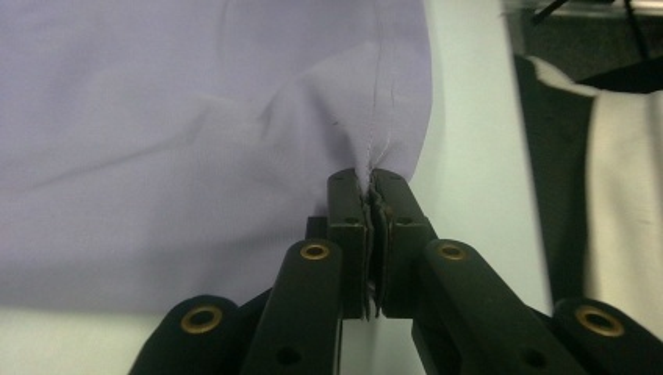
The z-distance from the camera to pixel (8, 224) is 10.9cm.
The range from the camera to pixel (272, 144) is 12.6cm.
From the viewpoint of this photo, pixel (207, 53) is 15.4cm away.
